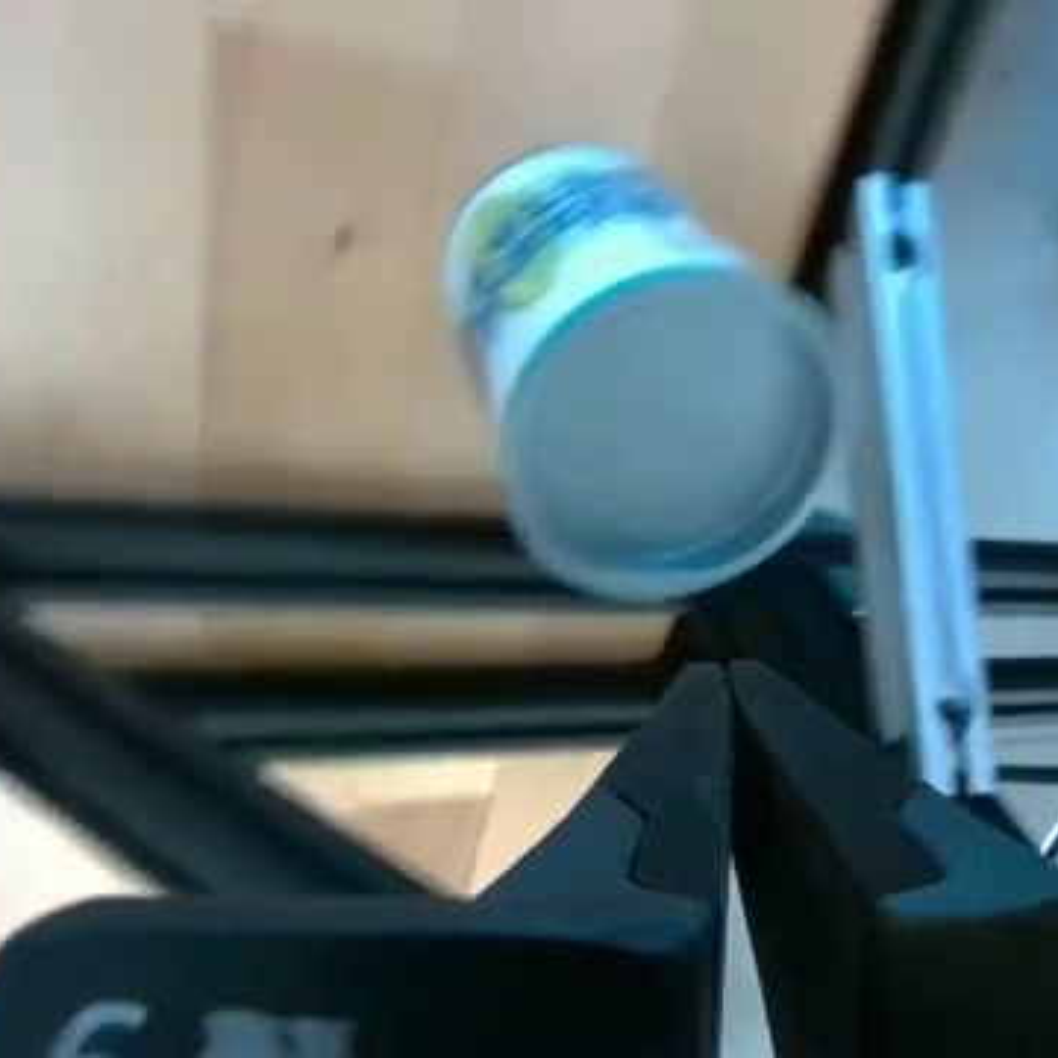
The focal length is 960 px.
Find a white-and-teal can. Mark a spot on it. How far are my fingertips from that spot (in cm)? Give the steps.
Where the fingertips would meet: at (714, 705), depth ≈ 11.0 cm
White-and-teal can: at (648, 351), depth ≈ 16.5 cm
Ahead = object depth − fingertip depth = 16.5 − 11.0 = 5.5 cm
Right of the fingertips ≈ -0.6 cm
Down from the fingertips ≈ -5.2 cm
Total distance = √(ahead² + right² + down²) = √(5.5² + (-0.6)² + (-5.2)²) = 7.6 cm
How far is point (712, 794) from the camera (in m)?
0.073
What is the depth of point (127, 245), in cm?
20.3
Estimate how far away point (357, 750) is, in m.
0.286
